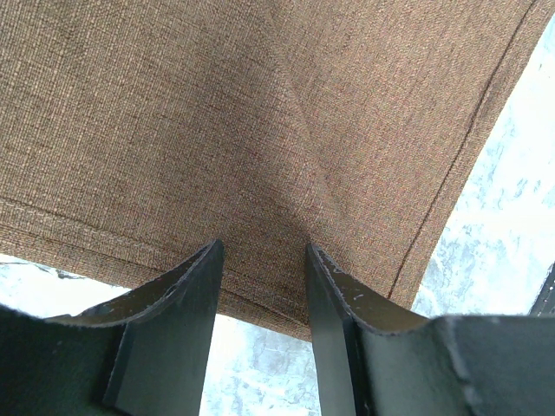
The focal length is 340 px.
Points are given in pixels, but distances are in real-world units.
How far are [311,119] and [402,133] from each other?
0.156ft

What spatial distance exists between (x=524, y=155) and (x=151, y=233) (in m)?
0.203

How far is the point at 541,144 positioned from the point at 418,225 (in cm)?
9.0

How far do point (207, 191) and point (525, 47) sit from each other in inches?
6.88

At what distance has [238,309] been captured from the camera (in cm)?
15.5

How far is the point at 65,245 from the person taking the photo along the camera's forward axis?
0.127 metres

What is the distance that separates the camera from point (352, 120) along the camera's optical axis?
156 millimetres

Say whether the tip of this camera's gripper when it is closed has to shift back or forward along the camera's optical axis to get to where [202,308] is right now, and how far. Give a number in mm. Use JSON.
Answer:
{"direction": "back", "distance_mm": 38}

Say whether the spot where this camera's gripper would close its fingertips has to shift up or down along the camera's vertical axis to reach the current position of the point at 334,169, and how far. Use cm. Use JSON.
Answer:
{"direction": "up", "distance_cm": 3.7}

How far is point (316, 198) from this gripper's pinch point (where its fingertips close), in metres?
0.033

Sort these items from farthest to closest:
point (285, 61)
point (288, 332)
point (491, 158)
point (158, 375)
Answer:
1. point (491, 158)
2. point (288, 332)
3. point (285, 61)
4. point (158, 375)

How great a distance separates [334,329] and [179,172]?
9.2 centimetres

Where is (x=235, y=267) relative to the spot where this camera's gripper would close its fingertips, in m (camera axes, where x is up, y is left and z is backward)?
(-0.008, 0.012, -0.003)

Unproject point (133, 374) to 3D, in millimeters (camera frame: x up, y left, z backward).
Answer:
(-30, 26, -61)

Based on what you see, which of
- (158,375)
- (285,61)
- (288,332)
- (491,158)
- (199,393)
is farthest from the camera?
(491,158)

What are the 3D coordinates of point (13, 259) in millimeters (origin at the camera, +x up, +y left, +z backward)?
(-20, 106, -135)

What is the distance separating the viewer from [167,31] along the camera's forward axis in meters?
0.125

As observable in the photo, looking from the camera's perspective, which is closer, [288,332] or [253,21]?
[253,21]

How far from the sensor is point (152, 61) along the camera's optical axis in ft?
0.413

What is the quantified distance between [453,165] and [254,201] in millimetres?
107

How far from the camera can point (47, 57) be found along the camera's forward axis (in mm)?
116

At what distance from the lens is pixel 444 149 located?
172 mm

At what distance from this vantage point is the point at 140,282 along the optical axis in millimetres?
139

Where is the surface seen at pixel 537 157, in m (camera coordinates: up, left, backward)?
(0.030, -0.150, -0.193)

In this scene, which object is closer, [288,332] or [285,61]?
[285,61]

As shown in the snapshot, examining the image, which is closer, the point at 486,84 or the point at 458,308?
the point at 486,84

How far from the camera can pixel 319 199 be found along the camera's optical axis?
0.498ft
